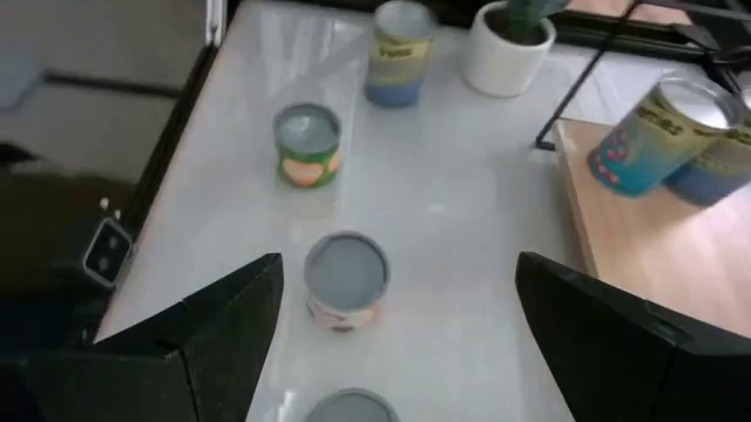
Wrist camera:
**Question:** Left or right of the gripper: the silver-topped can located at (684, 115)?
**Answer:** Right.

**Question:** Guess how far the silver-topped can located at (684, 115) is from the lens. Use cm.
**Answer:** About 29.6 cm.

